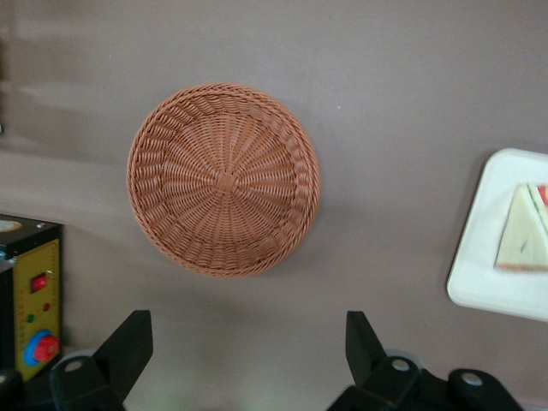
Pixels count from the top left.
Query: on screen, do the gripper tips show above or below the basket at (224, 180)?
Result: In the picture, the gripper tips are below the basket at (224, 180).
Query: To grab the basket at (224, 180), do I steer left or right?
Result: Looks like left.
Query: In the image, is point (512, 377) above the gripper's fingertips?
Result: No.
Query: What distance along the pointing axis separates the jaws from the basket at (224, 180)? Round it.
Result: Around 15 in to go.
